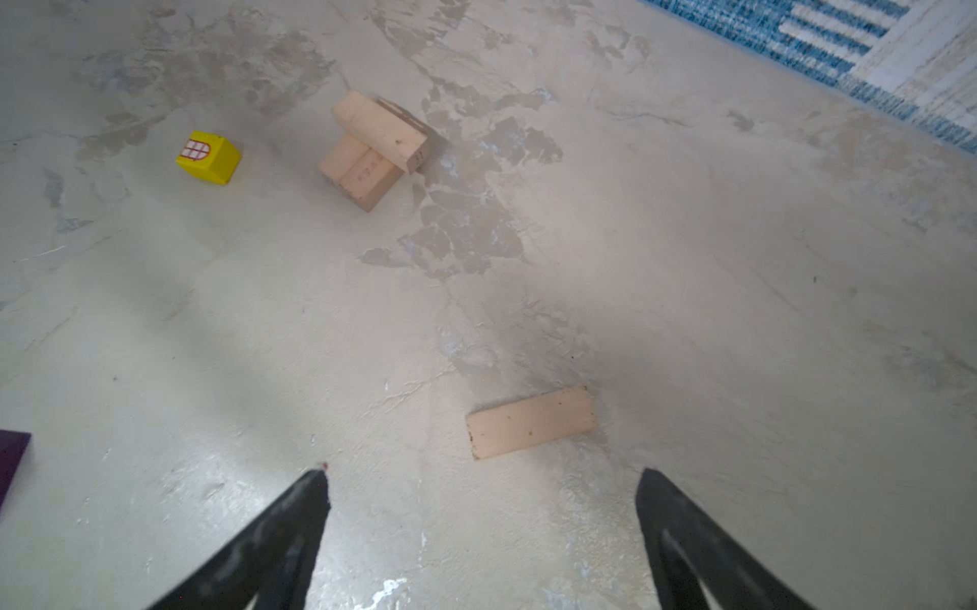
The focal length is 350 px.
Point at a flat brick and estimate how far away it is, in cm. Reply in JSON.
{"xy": [532, 422], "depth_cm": 20.0}
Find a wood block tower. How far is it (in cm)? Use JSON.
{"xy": [375, 148], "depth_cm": 25.6}
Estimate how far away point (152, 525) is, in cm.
20.2
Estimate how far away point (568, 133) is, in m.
0.280
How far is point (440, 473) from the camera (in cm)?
20.7
